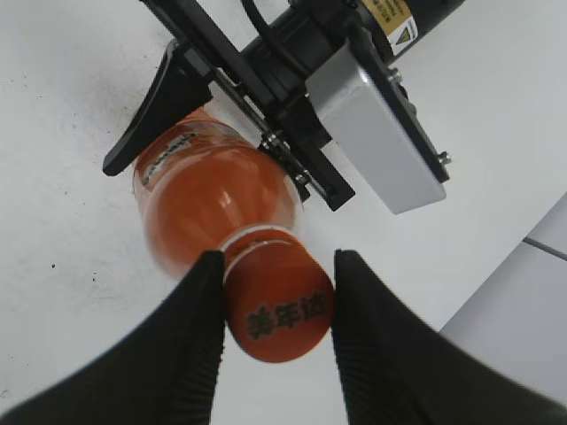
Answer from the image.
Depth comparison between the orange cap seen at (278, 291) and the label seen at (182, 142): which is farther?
The label.
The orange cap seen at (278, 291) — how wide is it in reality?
2.9 cm.
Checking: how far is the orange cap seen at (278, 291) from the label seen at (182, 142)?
11.2 cm.
